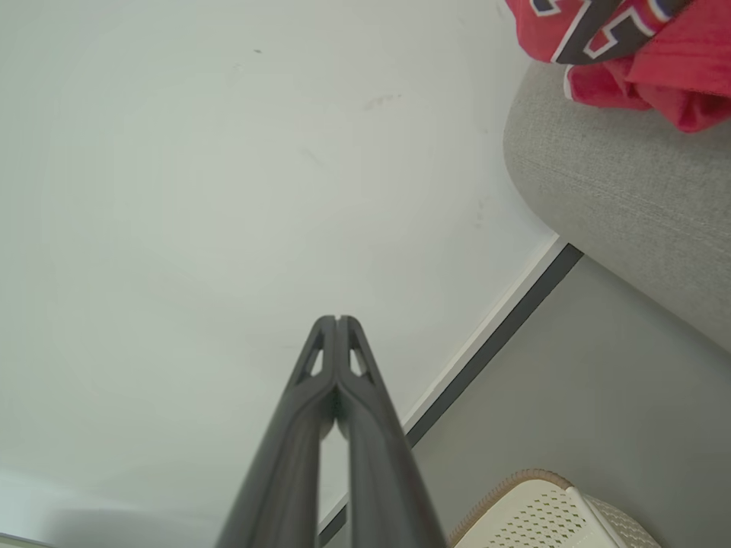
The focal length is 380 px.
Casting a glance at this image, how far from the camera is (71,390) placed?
652 mm

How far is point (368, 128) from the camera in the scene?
0.524 meters

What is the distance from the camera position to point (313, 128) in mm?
515

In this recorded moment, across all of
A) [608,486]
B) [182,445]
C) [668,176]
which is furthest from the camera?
[182,445]

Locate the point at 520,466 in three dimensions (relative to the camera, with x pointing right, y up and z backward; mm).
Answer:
(248, -308, -585)

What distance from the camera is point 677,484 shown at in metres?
0.404

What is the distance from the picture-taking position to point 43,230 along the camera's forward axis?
525mm

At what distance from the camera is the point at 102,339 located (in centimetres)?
61.4

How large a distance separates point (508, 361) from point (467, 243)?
0.839 feet

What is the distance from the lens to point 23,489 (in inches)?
29.64

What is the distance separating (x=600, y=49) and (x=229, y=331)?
604mm

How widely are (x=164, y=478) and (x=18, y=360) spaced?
392 mm

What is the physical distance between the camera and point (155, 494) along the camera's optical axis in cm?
80.1

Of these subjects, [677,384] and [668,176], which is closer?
[668,176]

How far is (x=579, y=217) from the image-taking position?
1.017 feet

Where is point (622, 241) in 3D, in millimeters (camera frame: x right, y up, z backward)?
(177, 22, -267)

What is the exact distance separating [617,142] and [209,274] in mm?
538

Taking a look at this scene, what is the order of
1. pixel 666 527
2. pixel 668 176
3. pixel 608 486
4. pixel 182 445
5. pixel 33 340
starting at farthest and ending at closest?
pixel 182 445 → pixel 33 340 → pixel 608 486 → pixel 666 527 → pixel 668 176

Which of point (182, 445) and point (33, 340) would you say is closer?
point (33, 340)

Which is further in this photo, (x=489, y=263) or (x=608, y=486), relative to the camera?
(x=489, y=263)

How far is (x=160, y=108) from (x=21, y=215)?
0.891 ft

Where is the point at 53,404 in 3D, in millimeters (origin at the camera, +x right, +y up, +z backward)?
(-612, -254, -660)

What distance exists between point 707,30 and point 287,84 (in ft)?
1.433
